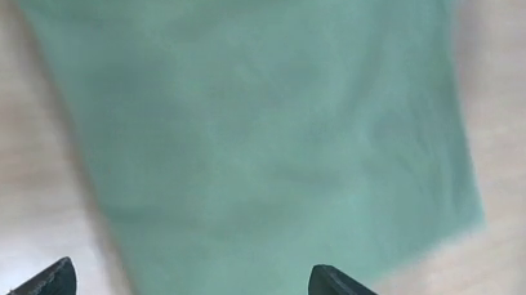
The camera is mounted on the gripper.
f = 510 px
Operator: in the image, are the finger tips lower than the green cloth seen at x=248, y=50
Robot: Yes.
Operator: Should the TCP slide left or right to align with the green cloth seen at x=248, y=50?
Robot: Right.
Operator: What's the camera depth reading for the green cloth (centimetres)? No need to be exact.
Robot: ~24 cm.
